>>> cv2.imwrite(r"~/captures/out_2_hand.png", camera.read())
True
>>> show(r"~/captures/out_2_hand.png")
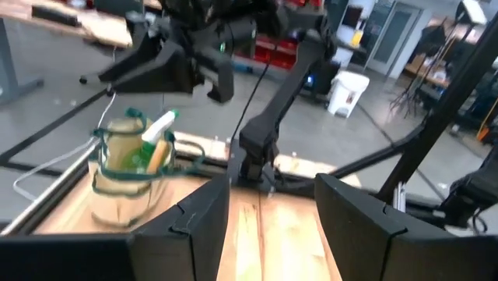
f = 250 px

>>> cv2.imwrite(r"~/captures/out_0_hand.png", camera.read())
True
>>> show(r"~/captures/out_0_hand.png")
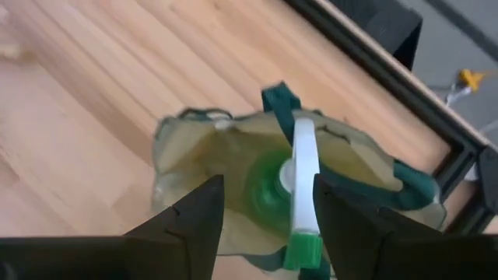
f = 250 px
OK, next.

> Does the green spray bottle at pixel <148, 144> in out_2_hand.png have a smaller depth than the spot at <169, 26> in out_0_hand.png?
Nope
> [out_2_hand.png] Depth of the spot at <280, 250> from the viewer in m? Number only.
0.50
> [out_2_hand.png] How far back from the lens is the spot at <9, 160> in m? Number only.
1.59
